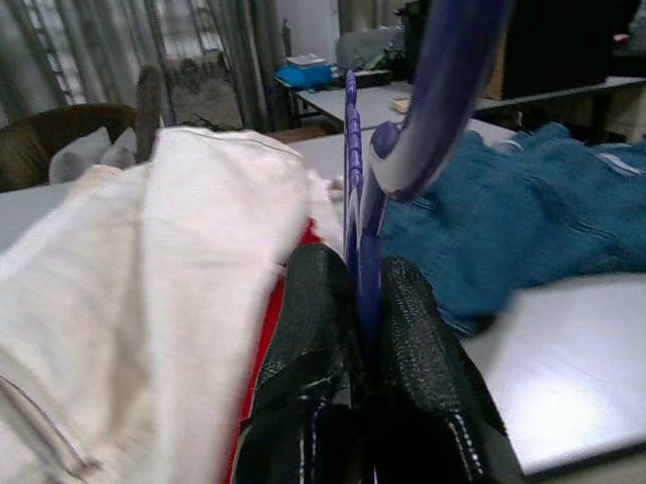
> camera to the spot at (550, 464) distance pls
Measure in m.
0.183 m
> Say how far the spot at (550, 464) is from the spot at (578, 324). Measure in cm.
11.0 cm
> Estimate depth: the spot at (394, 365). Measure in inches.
2.4 in
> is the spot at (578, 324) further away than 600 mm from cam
nope
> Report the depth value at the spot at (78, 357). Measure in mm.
171 mm
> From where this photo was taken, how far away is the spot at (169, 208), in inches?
9.9 in
